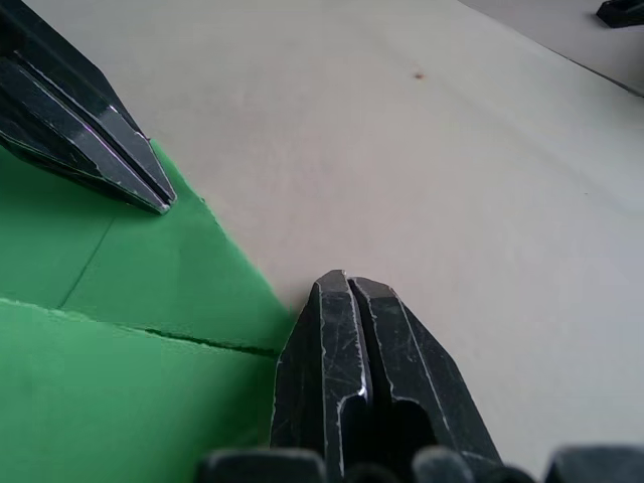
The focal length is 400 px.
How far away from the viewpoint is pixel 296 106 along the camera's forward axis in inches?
5.80

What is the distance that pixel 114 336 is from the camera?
95 mm

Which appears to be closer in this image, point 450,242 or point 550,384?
point 550,384

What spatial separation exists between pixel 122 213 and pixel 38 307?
0.114 feet

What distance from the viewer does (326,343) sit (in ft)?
0.215

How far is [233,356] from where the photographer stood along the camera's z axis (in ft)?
0.299

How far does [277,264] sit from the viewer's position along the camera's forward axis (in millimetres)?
110

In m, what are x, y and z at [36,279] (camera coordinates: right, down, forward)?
(-0.077, 0.011, 0.105)

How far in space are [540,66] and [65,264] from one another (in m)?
0.188

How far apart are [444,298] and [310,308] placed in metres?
0.044

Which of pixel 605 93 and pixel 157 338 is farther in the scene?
pixel 605 93

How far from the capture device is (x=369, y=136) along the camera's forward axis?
5.40 inches

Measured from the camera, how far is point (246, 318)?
0.316 ft

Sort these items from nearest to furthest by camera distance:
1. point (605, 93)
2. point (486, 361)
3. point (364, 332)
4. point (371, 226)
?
point (364, 332)
point (486, 361)
point (371, 226)
point (605, 93)

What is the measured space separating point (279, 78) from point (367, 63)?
1.45 inches

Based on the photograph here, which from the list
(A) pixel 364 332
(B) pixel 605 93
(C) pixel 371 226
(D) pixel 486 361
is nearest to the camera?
(A) pixel 364 332

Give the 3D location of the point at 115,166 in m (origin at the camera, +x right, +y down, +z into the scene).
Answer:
(-0.057, -0.020, 0.106)

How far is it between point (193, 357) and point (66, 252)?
5.3 centimetres

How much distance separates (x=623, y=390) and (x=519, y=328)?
0.082 ft

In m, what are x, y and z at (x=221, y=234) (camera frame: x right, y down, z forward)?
(-0.029, -0.001, 0.114)

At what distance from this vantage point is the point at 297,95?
0.151 metres

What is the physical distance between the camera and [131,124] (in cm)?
11.1

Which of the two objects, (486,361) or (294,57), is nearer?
(486,361)
